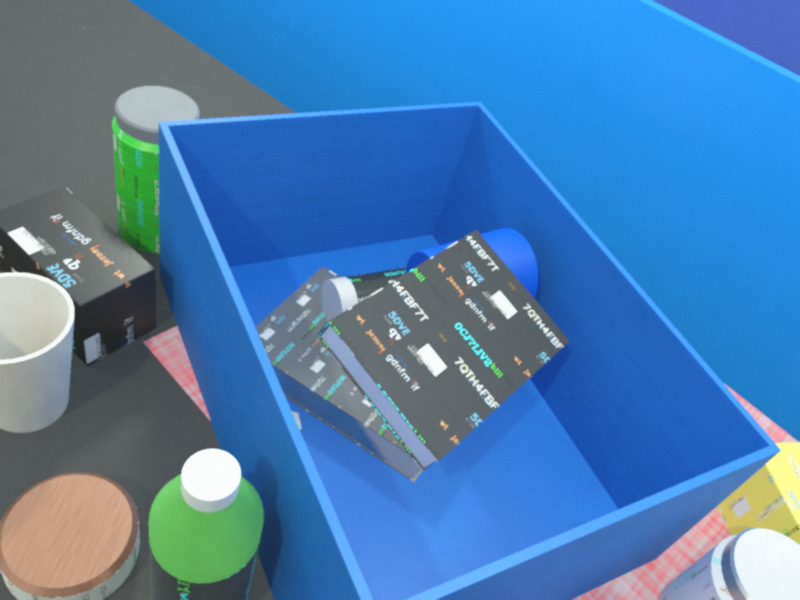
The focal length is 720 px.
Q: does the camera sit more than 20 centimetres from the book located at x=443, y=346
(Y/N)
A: Y.
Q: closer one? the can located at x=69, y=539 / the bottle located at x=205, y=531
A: The bottle.
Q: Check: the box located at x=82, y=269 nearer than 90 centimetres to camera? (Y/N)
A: Y.
